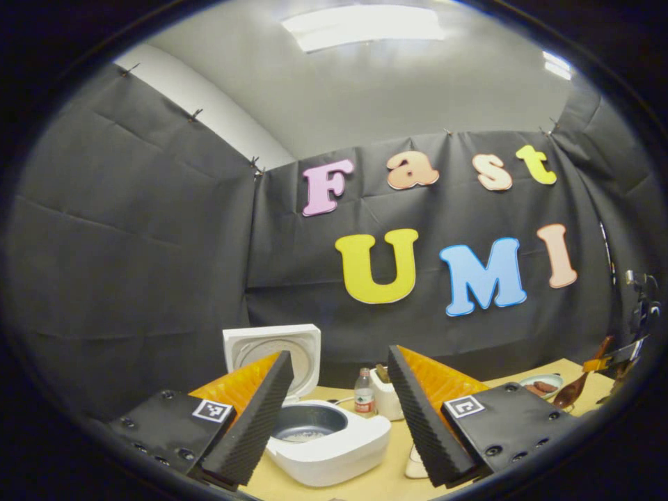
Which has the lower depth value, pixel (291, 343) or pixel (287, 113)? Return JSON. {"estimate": "pixel (291, 343)"}
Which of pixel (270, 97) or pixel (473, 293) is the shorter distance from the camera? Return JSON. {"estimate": "pixel (473, 293)"}
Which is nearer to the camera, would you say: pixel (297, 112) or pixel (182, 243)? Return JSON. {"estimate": "pixel (182, 243)"}
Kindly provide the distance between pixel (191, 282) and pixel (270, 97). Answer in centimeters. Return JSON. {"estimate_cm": 247.1}
